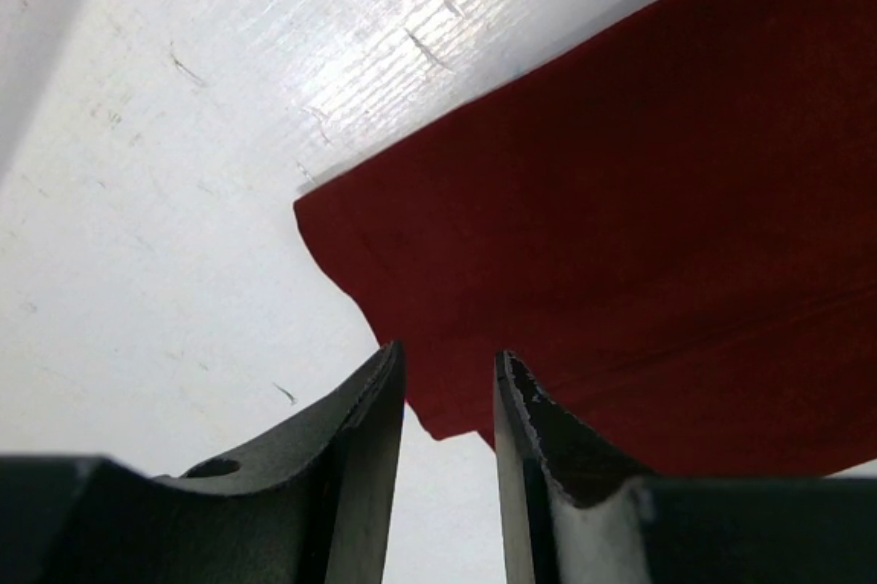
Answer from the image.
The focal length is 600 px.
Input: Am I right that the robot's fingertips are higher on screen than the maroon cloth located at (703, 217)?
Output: No
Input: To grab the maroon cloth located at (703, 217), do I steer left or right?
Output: Right
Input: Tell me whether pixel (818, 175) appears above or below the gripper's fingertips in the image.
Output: Above
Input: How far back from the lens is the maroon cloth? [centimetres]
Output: 21.2 centimetres
